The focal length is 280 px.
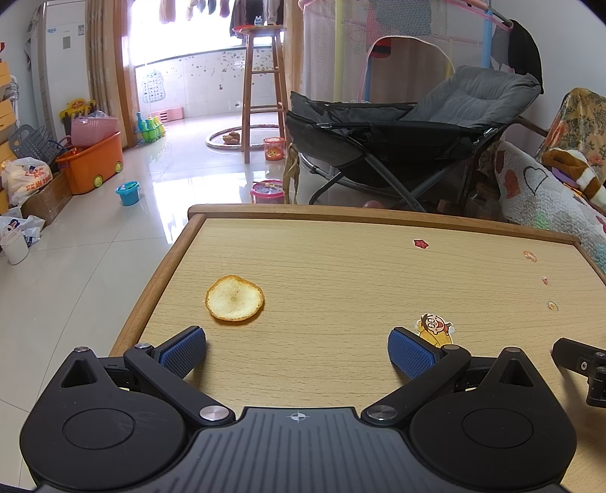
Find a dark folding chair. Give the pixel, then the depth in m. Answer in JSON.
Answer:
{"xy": [409, 129], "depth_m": 0.608}

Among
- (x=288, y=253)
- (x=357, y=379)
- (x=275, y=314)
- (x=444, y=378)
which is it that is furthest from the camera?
(x=288, y=253)

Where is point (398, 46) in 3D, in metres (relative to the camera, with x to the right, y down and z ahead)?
(0.855, -1.908, 1.856)

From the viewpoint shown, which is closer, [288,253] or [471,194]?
[288,253]

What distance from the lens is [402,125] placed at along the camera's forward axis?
1.983 ft

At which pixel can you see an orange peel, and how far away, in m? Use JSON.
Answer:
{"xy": [235, 299], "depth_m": 0.188}

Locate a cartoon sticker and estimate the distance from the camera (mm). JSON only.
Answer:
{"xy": [434, 329], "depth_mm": 171}

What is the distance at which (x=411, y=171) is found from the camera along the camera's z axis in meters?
0.70

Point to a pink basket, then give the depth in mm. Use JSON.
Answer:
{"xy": [93, 131], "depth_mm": 1340}

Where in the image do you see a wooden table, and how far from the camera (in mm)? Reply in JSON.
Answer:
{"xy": [341, 266], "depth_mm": 224}

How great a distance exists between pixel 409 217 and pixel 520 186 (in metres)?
0.92

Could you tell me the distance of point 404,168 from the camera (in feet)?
2.27

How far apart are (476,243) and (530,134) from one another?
175.0 centimetres

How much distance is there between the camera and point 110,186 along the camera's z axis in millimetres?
1572

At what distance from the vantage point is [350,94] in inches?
46.38

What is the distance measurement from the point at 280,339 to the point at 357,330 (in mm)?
49

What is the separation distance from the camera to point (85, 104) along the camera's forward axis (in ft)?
5.19

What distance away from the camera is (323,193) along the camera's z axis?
4.201 ft

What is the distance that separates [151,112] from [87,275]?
344.5cm

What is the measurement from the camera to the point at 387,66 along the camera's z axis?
203.0 cm

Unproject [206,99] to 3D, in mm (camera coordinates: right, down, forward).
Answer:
(-1320, -2273, 3326)

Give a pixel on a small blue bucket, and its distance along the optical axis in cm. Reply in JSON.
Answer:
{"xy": [128, 192], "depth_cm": 126.2}

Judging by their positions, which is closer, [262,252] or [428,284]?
[428,284]
